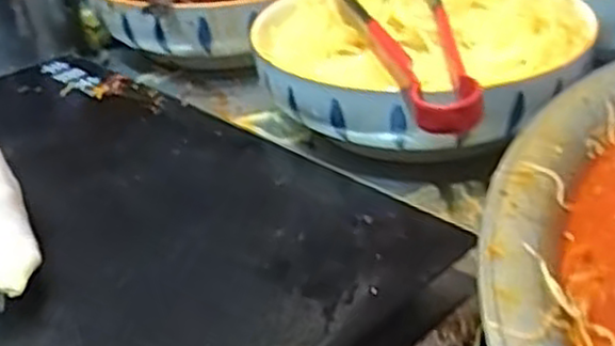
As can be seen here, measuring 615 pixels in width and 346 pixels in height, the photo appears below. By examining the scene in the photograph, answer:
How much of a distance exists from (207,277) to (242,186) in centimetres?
8.0

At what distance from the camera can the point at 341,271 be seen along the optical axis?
37.7 cm

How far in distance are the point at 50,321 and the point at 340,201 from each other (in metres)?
0.156

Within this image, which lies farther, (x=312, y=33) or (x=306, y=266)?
(x=312, y=33)

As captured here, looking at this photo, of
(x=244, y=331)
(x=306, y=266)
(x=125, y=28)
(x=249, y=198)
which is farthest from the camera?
(x=125, y=28)

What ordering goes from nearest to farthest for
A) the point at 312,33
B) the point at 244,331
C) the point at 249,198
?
the point at 244,331
the point at 249,198
the point at 312,33

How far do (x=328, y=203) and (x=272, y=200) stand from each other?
1.25 inches

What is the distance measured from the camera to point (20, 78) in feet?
2.023

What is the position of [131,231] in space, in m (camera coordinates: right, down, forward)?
(-0.092, 0.030, 0.432)

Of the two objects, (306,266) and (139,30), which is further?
(139,30)

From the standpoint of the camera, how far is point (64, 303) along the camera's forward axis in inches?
14.46

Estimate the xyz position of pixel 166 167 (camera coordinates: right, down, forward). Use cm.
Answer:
(-8.3, -0.4, 48.2)

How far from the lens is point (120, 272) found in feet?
1.293

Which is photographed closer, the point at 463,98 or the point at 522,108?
the point at 463,98

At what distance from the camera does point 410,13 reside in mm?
545

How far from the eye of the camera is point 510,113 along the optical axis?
1.537ft

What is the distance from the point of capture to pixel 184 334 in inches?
13.82

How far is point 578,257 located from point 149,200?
234 millimetres

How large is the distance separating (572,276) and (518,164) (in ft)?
0.231

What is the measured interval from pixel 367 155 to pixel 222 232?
5.07 inches

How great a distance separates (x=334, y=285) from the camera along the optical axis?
36.9cm

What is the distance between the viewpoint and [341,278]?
373 mm

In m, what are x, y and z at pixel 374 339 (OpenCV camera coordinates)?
(0.030, 0.074, 0.357)
